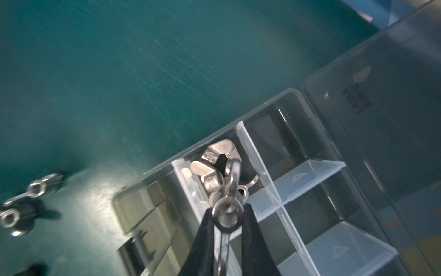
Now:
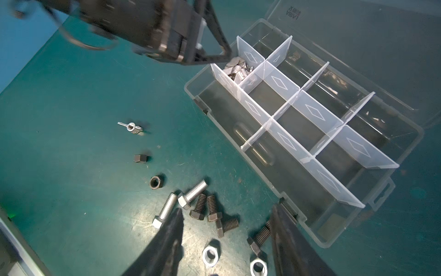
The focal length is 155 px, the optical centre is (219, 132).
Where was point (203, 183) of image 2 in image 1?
out of view
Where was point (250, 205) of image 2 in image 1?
out of view
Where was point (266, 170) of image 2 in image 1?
out of view
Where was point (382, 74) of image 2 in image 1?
out of view
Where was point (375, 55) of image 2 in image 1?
out of view
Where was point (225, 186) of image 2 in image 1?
out of view
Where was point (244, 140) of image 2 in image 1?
out of view
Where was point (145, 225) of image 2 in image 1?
out of view
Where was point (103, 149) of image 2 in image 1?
out of view
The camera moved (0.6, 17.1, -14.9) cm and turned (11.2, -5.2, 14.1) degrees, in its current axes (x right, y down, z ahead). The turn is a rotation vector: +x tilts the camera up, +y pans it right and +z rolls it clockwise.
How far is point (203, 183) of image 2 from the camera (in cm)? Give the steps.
Match in image 1: out of view, so can't triangulate
Depth by eye ≈ 25.7 cm
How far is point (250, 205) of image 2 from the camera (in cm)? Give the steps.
Match in image 1: out of view, so can't triangulate
Depth by eye ≈ 25.0 cm
